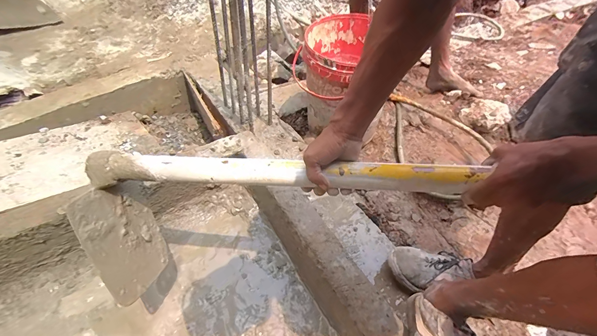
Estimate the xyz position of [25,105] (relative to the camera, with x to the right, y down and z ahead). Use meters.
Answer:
(-1.064, -0.243, 1.107)

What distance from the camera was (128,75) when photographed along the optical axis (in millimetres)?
1246

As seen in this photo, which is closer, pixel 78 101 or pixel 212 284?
pixel 212 284

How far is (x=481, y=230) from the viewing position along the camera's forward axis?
32.50 inches

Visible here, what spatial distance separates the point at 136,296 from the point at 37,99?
1093 mm

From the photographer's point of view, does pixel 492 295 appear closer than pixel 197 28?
Yes

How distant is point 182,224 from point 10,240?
361 mm

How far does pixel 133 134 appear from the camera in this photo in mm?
1154

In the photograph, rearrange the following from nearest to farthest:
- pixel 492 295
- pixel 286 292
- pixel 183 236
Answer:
pixel 492 295 < pixel 286 292 < pixel 183 236

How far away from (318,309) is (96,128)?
1.09 meters

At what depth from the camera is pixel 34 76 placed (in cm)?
125.1

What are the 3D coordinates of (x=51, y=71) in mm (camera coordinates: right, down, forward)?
(-1125, -442, 1296)

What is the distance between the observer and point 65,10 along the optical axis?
1.78 metres

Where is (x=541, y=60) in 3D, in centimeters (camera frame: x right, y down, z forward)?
(111.8, -49.6, 130.7)

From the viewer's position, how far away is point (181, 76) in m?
1.32

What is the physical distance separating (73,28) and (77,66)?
1.522ft

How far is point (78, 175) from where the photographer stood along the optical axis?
95.5cm

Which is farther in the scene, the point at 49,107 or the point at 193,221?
the point at 49,107

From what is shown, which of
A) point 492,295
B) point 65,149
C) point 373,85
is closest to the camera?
point 373,85

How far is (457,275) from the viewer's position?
669 millimetres

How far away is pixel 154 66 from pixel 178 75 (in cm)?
11.2

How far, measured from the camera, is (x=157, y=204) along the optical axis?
0.79m

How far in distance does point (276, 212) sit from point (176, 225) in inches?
12.73
